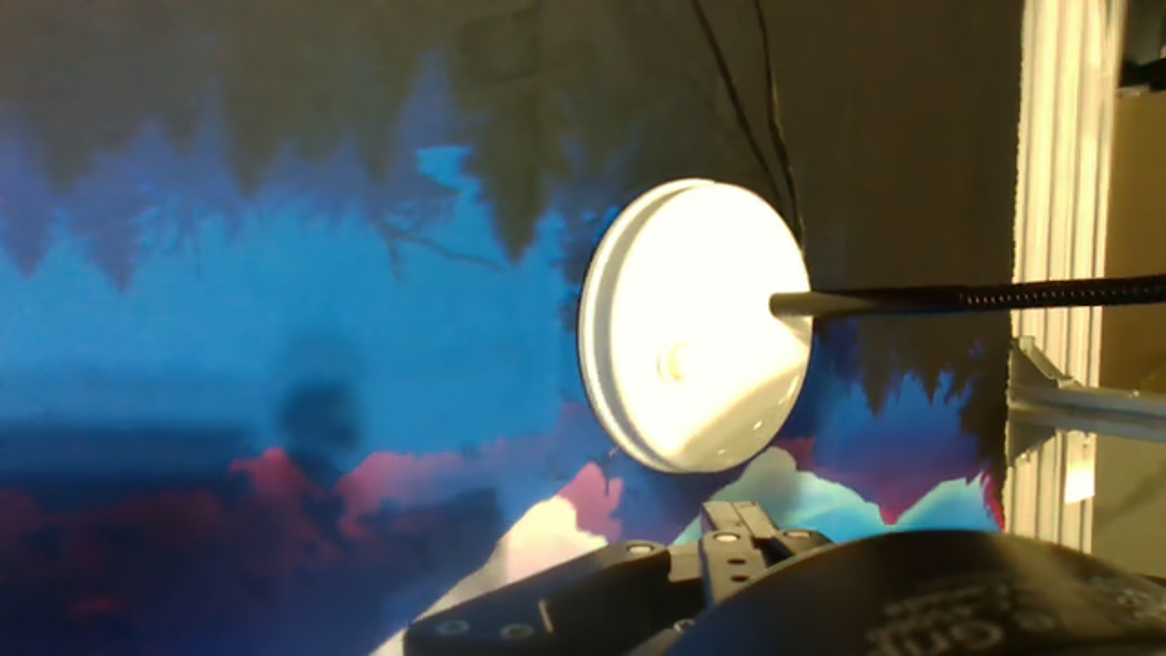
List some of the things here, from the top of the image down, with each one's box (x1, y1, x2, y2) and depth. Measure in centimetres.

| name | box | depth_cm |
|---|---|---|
| black cable | [752, 0, 805, 242] | 44.2 |
| white round lamp base | [578, 180, 813, 474] | 37.3 |

